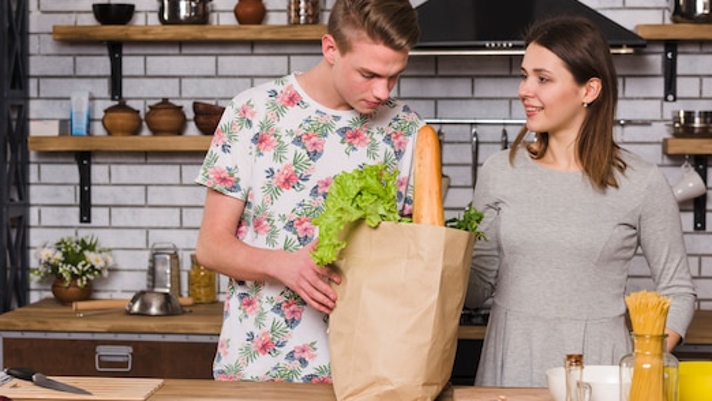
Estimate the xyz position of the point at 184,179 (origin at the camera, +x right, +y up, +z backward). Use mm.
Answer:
(-748, 92, -5059)

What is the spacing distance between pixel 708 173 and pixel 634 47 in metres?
0.80

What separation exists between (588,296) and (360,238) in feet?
2.83

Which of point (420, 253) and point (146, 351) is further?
point (146, 351)

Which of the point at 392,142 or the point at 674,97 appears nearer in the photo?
the point at 392,142

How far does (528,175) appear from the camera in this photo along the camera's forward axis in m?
2.96

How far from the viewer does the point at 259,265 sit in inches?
102

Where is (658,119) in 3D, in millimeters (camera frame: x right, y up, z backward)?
(1262, 339, -4865)

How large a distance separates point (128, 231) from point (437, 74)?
151cm

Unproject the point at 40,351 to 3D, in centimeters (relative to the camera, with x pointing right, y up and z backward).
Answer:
(-121, -58, -444)

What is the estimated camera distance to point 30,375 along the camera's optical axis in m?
2.49

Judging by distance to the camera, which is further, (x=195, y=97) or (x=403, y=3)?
(x=195, y=97)

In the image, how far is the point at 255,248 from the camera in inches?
103

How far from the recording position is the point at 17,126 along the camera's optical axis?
16.4 ft

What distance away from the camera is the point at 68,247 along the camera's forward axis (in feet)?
16.0

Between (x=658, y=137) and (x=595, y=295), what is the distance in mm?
2145

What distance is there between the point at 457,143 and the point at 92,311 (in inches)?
65.5

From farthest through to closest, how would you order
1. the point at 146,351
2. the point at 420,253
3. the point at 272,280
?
the point at 146,351 → the point at 272,280 → the point at 420,253

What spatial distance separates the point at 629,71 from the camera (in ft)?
16.0

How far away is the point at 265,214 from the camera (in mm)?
2802

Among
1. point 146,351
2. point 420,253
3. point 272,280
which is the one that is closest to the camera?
point 420,253

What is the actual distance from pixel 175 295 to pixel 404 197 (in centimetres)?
228

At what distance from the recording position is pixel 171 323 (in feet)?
14.3
